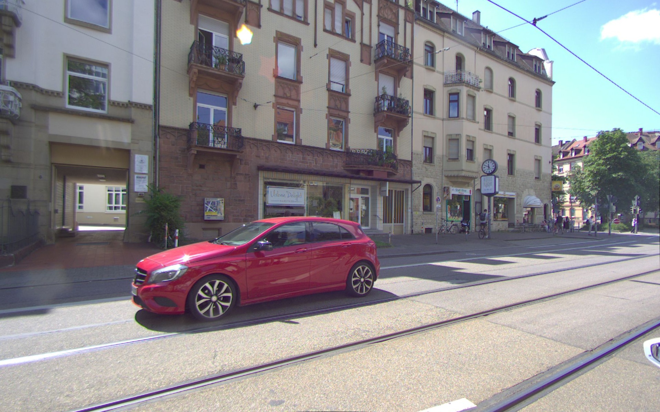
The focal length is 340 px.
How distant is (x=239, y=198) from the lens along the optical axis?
56.9 ft

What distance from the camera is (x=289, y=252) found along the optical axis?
537cm

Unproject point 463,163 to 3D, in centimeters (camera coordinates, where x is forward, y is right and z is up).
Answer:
(2601, 1004, 334)

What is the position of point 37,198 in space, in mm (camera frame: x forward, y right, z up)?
(12773, -11148, 368)

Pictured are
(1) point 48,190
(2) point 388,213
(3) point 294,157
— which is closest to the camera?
(1) point 48,190

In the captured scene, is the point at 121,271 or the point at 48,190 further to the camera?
the point at 48,190

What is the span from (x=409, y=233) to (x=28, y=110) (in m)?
19.6

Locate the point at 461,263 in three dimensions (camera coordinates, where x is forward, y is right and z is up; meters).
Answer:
(10.58, 4.02, -1.65)

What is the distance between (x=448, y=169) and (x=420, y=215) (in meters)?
4.37

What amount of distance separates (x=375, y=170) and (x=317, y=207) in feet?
15.5

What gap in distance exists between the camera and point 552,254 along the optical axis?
1331 cm

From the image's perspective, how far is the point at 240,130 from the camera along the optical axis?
17.4m

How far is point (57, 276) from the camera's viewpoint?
7611mm

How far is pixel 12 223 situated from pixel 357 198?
55.2 ft

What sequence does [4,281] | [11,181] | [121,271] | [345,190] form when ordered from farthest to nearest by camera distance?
1. [345,190]
2. [11,181]
3. [121,271]
4. [4,281]

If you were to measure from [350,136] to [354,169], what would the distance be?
196 centimetres

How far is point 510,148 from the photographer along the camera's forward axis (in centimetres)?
3193

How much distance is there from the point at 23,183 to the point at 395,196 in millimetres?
19455

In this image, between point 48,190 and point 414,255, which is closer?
point 414,255

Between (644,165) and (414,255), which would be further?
(644,165)

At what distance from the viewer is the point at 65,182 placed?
19.8 meters

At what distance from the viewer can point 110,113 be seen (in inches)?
563

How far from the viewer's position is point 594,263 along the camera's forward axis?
10.7 meters
